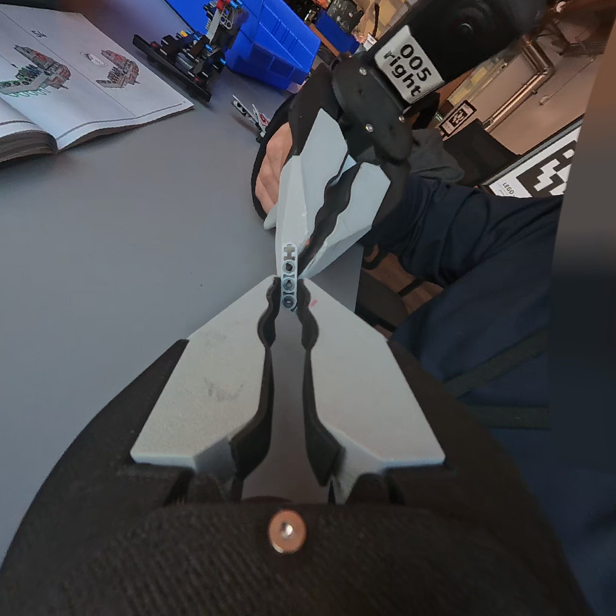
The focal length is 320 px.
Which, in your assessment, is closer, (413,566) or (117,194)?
(413,566)

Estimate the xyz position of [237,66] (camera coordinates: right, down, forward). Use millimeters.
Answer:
(-111, -372, 484)

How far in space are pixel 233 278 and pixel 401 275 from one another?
1.87 metres

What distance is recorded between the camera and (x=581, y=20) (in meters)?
4.84

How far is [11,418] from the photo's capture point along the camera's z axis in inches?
4.25

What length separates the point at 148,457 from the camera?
0.204 feet

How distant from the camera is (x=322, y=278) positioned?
30.7 centimetres

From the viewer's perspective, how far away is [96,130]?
0.21 meters

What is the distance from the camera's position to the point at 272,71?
537mm

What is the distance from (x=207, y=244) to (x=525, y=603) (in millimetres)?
229

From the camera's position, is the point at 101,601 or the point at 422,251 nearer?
the point at 101,601

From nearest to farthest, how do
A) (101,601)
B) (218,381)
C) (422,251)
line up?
(101,601) < (218,381) < (422,251)

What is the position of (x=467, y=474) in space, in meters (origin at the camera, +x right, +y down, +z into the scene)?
(0.030, 0.032, 0.063)

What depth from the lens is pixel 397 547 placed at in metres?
0.05

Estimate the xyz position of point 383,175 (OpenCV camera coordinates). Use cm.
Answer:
(4.7, -8.4, 20.4)

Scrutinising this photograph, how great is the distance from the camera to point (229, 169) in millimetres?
311

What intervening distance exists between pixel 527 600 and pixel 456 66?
23.2 cm

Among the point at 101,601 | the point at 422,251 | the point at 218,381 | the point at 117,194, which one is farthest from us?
the point at 422,251

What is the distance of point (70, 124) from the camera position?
198 mm

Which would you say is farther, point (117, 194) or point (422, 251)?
point (422, 251)

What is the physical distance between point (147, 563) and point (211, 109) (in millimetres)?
427

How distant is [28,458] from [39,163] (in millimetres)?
164

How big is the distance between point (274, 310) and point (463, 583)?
90 mm
